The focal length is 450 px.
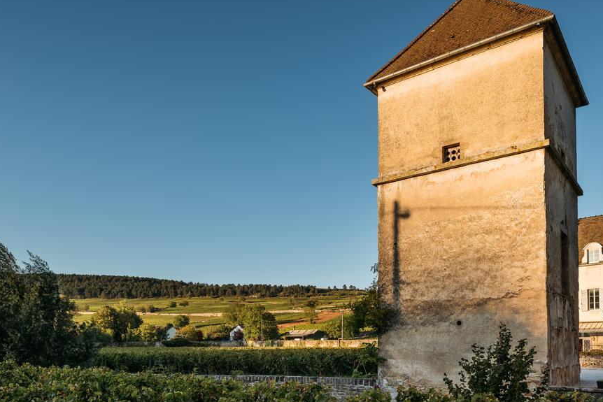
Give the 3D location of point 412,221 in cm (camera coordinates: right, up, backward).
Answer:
(287, -52, -1156)

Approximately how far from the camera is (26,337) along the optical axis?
54.7 ft

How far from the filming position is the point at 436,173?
11.2 metres

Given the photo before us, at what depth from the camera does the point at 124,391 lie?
324 inches

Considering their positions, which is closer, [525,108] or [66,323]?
[525,108]

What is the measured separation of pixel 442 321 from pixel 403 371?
5.39 ft

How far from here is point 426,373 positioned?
10682 mm

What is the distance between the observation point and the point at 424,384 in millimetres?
10694

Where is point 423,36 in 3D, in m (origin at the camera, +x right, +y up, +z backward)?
(3.51, 4.72, -12.78)

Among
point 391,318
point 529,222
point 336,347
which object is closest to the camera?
point 529,222

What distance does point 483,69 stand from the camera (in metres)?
10.8

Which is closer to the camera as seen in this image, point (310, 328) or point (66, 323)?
point (66, 323)

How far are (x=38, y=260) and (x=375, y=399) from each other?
16128 millimetres

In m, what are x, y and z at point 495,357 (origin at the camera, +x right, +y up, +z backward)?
(3.78, -3.04, -8.66)

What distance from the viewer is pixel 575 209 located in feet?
41.4

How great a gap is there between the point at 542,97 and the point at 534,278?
402 centimetres

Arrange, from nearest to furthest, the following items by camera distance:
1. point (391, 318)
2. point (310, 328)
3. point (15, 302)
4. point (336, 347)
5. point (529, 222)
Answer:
point (529, 222)
point (391, 318)
point (15, 302)
point (336, 347)
point (310, 328)

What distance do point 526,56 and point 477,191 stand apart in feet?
10.8

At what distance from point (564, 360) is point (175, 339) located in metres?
56.1

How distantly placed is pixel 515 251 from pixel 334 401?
5829mm

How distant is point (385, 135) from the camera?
41.1ft

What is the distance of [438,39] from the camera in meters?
12.2

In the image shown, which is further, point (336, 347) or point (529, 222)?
point (336, 347)
